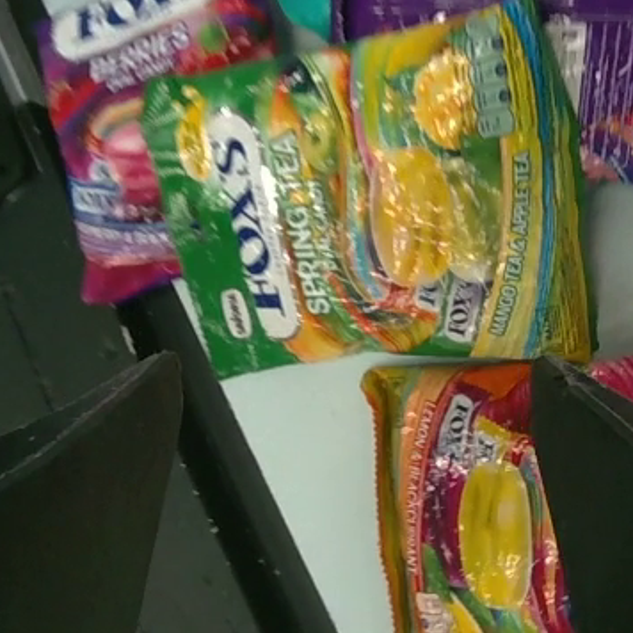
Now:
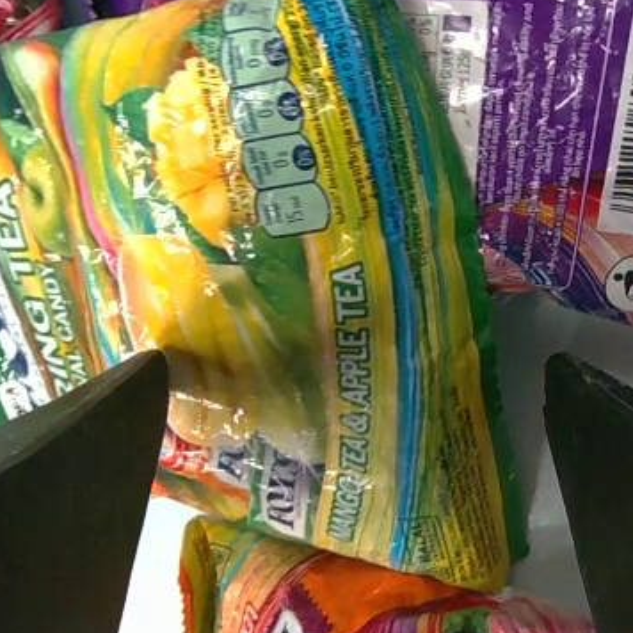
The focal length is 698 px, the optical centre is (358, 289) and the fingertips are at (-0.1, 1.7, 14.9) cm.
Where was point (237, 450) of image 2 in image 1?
[433, 285]
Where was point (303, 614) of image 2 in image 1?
[469, 392]
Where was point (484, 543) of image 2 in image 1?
[580, 327]
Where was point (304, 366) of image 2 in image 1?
[492, 213]
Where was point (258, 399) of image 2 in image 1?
[456, 243]
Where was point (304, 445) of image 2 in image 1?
[481, 269]
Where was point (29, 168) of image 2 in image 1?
[312, 122]
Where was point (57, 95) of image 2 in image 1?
[347, 76]
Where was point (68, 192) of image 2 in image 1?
[342, 133]
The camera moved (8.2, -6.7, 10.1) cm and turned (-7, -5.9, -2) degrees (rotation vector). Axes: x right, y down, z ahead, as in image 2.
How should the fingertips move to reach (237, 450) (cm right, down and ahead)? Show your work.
Same point in image 1: (433, 285)
Lens distortion: small
With the camera's turn undone = (433, 285) rotated by (7, 5.9, 2) degrees = (509, 202)
Disparity in x = 509 - 237 = 272 px
Pixels from centre = 509 - 358 = 151 px
Depth = (focal length * move right - pixels from centre * move ahead) / disparity = (698 * 8.2 - 151 * 10.1) / 272 = (5723.6 - 1525.1) / 272 = 4198.5 / 272 = 15.4 cm
Right of the camera = (x - centre x) * depth / focal length = (237 - 358) * 15.4 / 698 = -2.7 cm
Down from the camera = (y - centre y) * depth / focal length = (450 - 289) * 15.4 / 698 = 3.6 cm
Offset = (right, down, depth) - fingertips = (-2.7, 3.6, 15.4) - (-0.1, 1.7, 14.9) = (-2.6, 1.9, 0.5) cm
If I closed now, would that point be between the fingertips? maybe
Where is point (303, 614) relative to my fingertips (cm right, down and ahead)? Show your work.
Same point in image 1: (469, 392)
Lens distortion: small
With the camera's turn undone = (469, 392) rotated by (7, 5.9, 2) degrees = (540, 312)
Disparity in y = 312 - 614 = -302 px
Pixels from centre = 312 - 289 = 23 px
Depth = (focal length * move down - pixels from centre * move ahead) / disparity = (698 * (-6.7) - 23 * 10.1) / (-302) = (-4676.6 - 232.3) / (-302) = -4908.9 / (-302) = 16.3 cm
Right of the camera = (x - centre x) * depth / focal length = (303 - 358) * 16.3 / 698 = -1.3 cm
Down from the camera = (y - centre y) * depth / focal length = (614 - 289) * 16.3 / 698 = 7.6 cm
Offset = (right, down, depth) - fingertips = (-1.3, 7.6, 16.3) - (-0.1, 1.7, 14.9) = (-1.2, 5.9, 1.4) cm
If I closed now, would that point be between the fingertips? no
